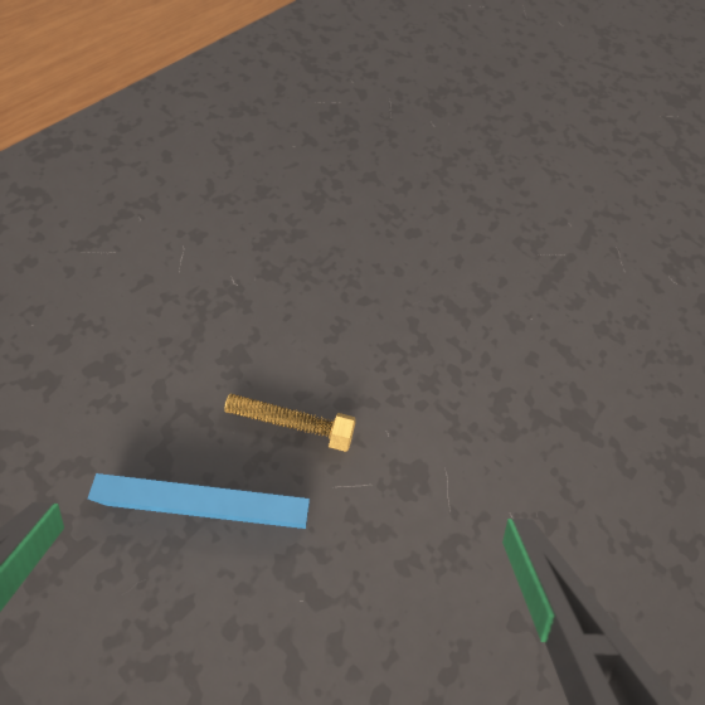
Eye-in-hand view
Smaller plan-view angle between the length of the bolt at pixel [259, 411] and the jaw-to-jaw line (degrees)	12°
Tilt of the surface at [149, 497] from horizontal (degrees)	1°
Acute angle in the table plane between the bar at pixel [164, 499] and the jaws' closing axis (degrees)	4°
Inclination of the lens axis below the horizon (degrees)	64°
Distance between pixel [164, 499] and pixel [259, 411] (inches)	1.8 inches
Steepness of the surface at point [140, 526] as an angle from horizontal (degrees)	0°
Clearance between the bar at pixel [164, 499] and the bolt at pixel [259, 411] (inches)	0.9 inches
